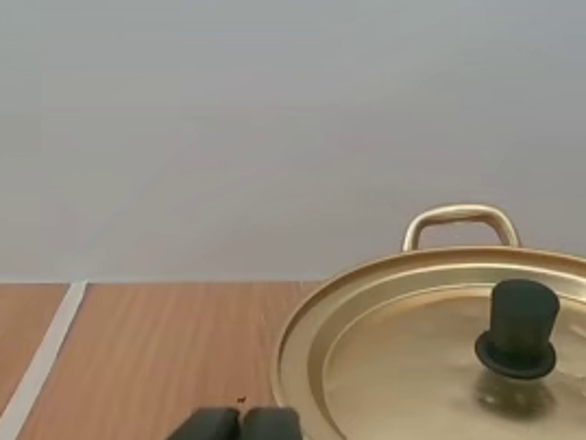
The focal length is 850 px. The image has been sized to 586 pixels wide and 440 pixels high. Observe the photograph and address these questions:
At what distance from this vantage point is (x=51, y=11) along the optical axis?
439 millimetres

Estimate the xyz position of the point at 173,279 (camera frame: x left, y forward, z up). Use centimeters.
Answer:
(7.0, 50.5, -3.6)

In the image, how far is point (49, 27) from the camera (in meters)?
0.442

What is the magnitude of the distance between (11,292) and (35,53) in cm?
14.2

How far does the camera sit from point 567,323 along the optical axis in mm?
312

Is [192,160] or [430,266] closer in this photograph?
[430,266]

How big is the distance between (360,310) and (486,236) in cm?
17.9

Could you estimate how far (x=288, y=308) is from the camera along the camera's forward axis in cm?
47.2

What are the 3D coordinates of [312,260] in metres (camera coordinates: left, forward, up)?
(-0.012, 0.495, -0.024)

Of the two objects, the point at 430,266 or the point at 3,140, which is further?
the point at 3,140

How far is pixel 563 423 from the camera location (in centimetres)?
25.5

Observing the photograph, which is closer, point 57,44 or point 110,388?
point 110,388

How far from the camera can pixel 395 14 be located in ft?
1.413

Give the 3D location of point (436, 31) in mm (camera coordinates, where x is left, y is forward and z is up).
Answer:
(-74, 434, 97)

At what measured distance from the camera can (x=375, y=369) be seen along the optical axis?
293mm

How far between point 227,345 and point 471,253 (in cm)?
14.8

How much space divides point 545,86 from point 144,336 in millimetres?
250

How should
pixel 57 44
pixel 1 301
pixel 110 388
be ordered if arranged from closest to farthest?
pixel 110 388
pixel 57 44
pixel 1 301

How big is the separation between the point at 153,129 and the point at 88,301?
10.7cm

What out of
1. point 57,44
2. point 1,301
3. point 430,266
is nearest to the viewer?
point 430,266

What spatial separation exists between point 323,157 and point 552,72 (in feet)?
0.425

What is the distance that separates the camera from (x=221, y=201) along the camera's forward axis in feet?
1.579

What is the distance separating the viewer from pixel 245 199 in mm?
480
